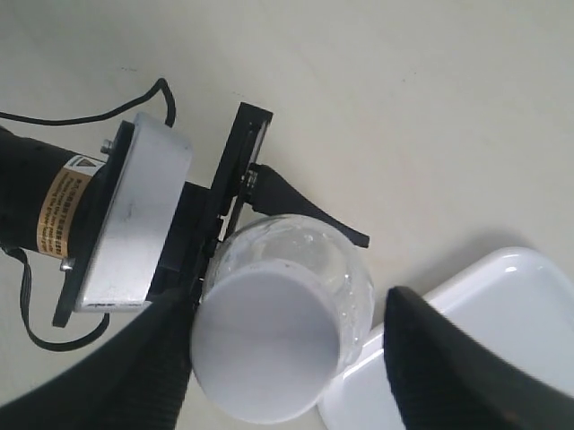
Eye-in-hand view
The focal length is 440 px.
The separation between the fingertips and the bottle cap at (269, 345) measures 2.3 cm.
